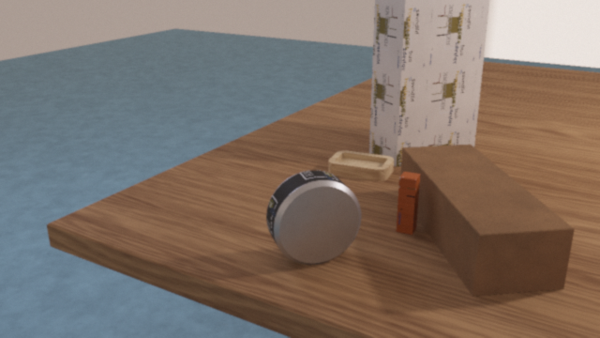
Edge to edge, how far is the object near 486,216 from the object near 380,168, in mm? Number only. 45
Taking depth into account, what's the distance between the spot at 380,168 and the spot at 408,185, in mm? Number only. 152
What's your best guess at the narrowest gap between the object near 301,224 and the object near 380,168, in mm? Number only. 173
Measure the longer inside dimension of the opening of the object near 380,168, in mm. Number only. 63
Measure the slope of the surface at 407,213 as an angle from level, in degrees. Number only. 90
